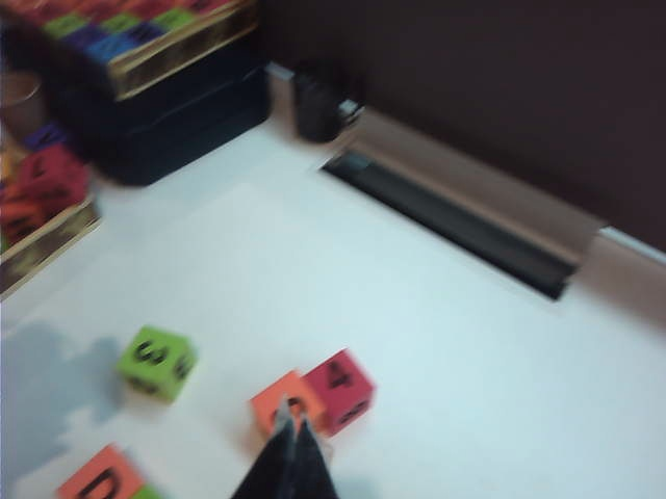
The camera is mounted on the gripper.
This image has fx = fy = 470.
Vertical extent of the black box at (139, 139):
3.7in
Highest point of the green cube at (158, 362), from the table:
2.0in
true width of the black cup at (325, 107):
3.3in
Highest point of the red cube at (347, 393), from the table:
2.0in
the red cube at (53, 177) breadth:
3.0in
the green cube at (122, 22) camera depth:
26.2in
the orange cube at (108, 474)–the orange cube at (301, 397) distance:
6.7in
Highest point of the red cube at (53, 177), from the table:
4.0in
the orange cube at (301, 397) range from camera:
17.2in
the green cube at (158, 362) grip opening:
2.5in
